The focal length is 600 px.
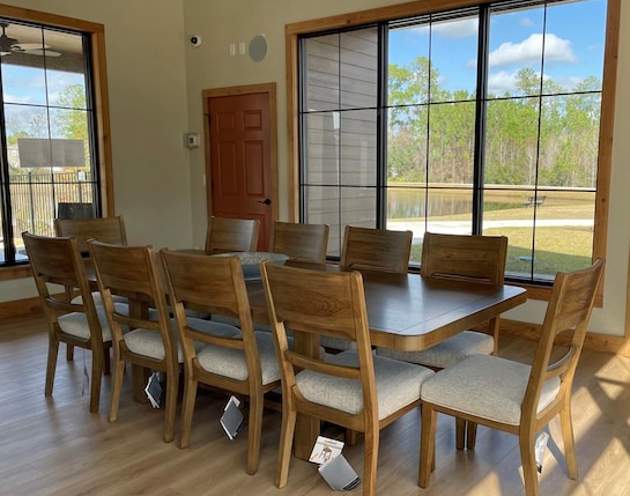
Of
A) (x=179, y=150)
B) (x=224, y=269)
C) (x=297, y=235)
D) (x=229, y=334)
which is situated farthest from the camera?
(x=179, y=150)

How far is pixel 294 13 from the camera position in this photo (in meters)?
5.46

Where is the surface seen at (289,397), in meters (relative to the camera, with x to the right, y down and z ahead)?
(-0.10, 0.57, 2.29)

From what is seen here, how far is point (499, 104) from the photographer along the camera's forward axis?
4.44m

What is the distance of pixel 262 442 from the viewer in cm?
274

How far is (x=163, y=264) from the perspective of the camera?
8.32 feet

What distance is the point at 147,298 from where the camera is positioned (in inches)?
117

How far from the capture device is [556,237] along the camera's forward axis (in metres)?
4.27

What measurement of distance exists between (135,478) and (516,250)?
3.18 meters

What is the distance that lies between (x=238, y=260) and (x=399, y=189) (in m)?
3.06

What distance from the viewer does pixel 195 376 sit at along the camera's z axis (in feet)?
8.62

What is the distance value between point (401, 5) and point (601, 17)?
5.00 feet

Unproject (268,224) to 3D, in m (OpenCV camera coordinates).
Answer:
(-0.46, -0.23, 6.00)

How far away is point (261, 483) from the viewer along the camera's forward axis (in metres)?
2.39

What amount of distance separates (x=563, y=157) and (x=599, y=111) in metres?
0.38

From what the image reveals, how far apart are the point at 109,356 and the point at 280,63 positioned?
3179 millimetres

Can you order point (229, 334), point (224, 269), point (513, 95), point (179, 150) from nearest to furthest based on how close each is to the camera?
point (224, 269)
point (229, 334)
point (513, 95)
point (179, 150)

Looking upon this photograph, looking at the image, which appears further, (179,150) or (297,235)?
(179,150)

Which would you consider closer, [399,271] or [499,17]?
[399,271]

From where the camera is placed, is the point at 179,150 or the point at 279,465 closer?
the point at 279,465

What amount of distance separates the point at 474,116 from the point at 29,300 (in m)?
4.08

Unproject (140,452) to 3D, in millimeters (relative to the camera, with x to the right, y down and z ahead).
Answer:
(-774, 908, 2669)

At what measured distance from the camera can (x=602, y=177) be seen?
13.0ft
